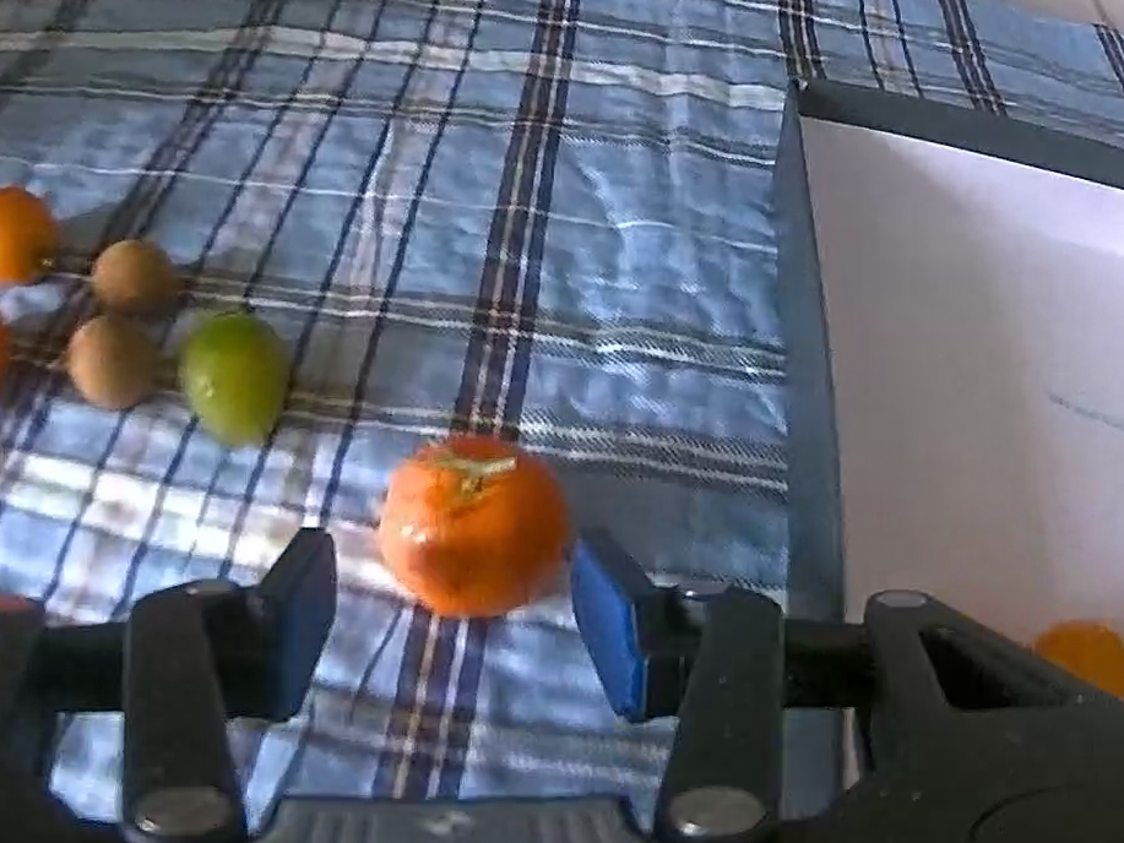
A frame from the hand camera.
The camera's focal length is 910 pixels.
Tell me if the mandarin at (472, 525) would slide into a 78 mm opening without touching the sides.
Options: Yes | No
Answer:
Yes
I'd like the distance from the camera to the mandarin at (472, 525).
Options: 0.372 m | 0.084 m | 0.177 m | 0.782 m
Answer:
0.177 m
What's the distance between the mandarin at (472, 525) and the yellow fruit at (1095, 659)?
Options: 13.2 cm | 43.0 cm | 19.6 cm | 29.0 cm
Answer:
13.2 cm
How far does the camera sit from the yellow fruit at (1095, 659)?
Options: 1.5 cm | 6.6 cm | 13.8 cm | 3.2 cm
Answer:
13.8 cm
